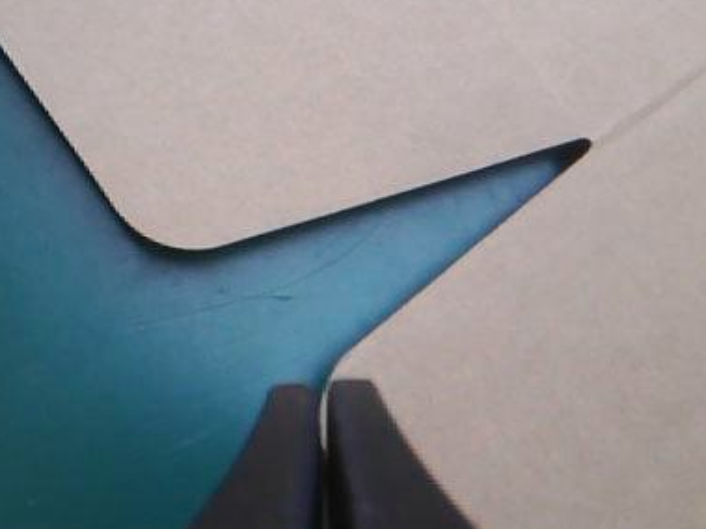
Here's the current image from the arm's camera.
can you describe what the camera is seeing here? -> it's a close-up of a flat, pale beige surface next to a blue-teal area that narrows to a sharp point toward the upper right. the blue part has a few faint scratches on it. two dark gripper fingers poke in from the bottom of the view.
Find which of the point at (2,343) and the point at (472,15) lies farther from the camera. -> the point at (472,15)
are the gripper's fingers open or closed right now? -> closed, or very nearly
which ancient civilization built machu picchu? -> the inca
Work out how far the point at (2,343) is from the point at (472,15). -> roughly 0.131 meters
